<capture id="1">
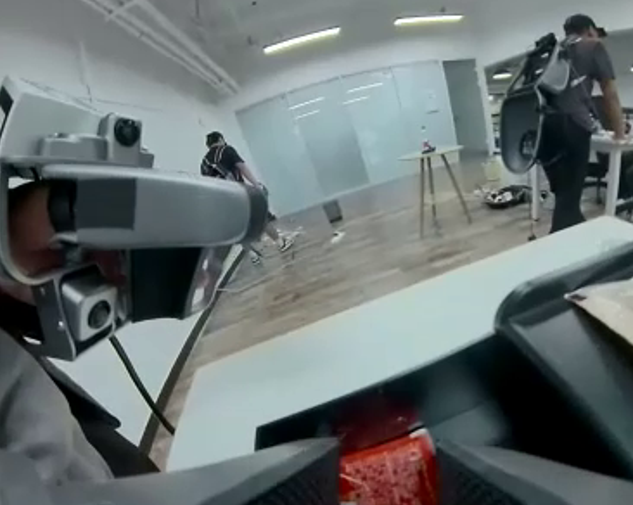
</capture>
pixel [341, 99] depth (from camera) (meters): 4.9
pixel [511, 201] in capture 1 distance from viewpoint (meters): 2.2
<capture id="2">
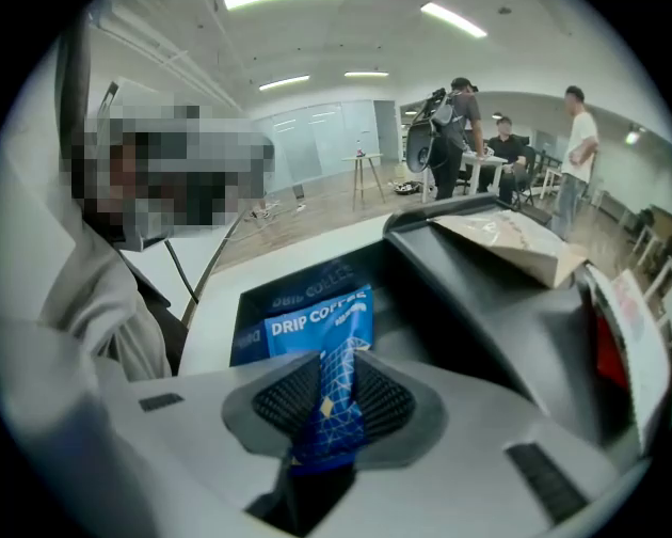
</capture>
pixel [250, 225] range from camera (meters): 2.8
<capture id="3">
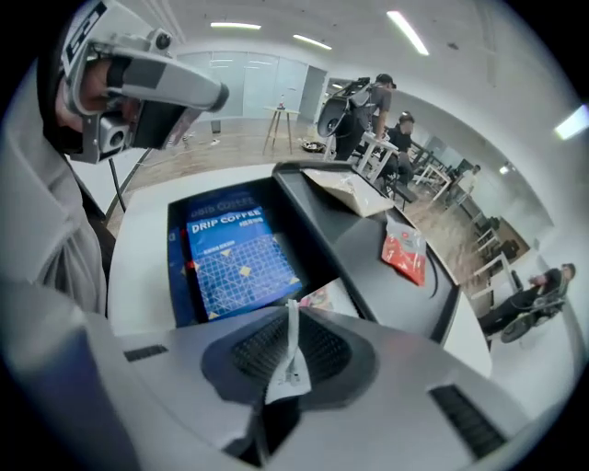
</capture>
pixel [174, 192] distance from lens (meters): 0.2
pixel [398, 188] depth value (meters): 1.4
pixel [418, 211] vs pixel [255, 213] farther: pixel [418, 211]
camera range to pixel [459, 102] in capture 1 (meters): 4.7
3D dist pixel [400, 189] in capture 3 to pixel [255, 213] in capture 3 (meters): 1.9
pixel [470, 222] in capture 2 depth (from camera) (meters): 0.1
